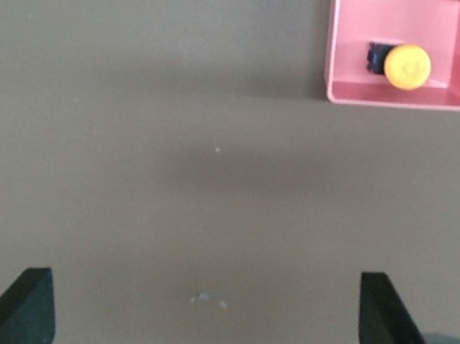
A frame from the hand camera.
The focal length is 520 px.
Between the yellow button at (409, 65) and the pink box at (453, 19), the more distant from the lens is the pink box.
Edge to edge, the yellow button at (409, 65) spans 39 millimeters.
The real-world distance between the pink box at (453, 19) and the yellow button at (409, 65) is approximately 110 millimeters.
